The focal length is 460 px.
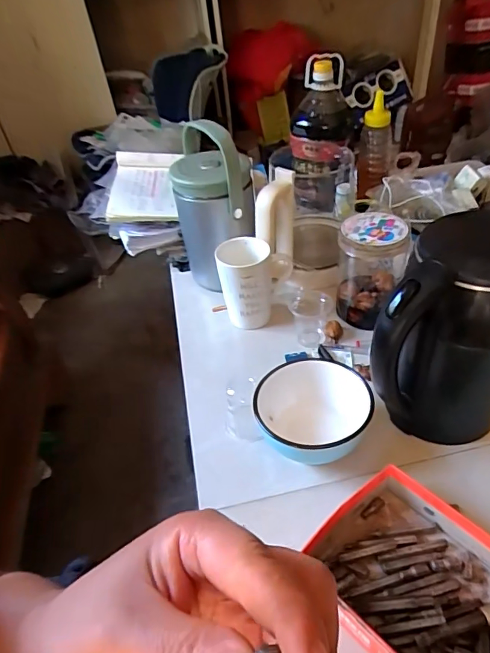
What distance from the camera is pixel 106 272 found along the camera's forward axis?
170.9 cm

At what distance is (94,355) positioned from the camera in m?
1.332

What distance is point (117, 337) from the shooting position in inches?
53.49

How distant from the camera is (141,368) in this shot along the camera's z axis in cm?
131.2

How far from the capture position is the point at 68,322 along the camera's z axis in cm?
141.7

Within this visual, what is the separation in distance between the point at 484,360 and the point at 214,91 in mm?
1453

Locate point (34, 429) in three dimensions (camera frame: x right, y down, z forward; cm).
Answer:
(-48.3, 24.2, 107.4)

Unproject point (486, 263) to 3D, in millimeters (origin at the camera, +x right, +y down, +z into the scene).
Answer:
(228, -58, 423)

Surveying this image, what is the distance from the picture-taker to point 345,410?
0.558m

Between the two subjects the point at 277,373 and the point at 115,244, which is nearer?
the point at 277,373

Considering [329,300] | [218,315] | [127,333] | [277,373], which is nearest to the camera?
[277,373]

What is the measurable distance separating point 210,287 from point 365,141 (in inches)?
17.27

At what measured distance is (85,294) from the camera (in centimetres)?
158.8

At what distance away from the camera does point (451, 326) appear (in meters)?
0.465

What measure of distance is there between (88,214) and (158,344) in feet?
1.559

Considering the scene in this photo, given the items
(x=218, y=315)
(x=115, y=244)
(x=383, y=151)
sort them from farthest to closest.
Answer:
(x=115, y=244) → (x=383, y=151) → (x=218, y=315)

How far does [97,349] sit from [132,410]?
21.9 centimetres

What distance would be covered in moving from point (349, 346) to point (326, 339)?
39 mm

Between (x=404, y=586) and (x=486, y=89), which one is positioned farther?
(x=486, y=89)

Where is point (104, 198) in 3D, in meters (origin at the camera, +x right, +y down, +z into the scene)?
(-0.281, -0.254, 0.986)

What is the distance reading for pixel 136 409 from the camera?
124.9 centimetres

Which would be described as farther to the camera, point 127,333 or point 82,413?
point 127,333

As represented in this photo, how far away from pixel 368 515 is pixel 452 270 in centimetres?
26.9
